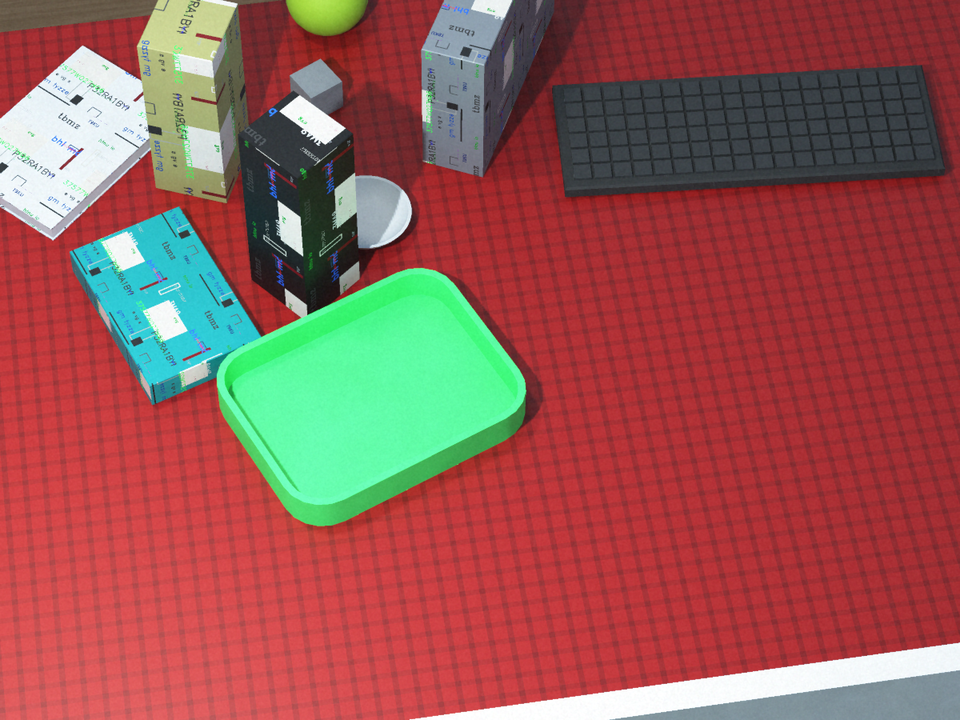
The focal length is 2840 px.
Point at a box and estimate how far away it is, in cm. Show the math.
Pixel: (163, 303)
Opposite edges: (110, 333), (218, 269)
Apparent span = sqrt((218 - 110)^2 + (333 - 269)^2) = 126 px
Physical span ≈ 11.6 cm
Distance = focal length * physical span / apparent span = 2840 * 11.6 / 126 = 261.5 cm
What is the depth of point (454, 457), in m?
2.468
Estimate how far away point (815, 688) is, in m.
1.860
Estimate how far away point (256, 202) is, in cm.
248.8
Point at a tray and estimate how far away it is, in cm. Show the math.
Pixel: (370, 396)
Opposite edges: (249, 455), (491, 333)
Apparent span = sqrt((491 - 249)^2 + (455 - 333)^2) = 271 px
Physical span ≈ 24.2 cm
Distance = focal length * physical span / apparent span = 2840 * 24.2 / 271 = 253.6 cm
